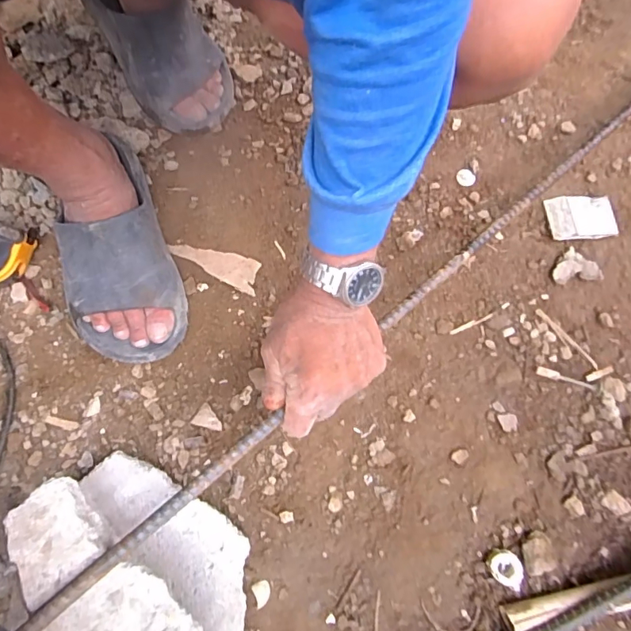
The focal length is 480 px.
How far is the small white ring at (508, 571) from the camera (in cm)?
40.9
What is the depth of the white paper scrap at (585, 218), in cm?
52.9
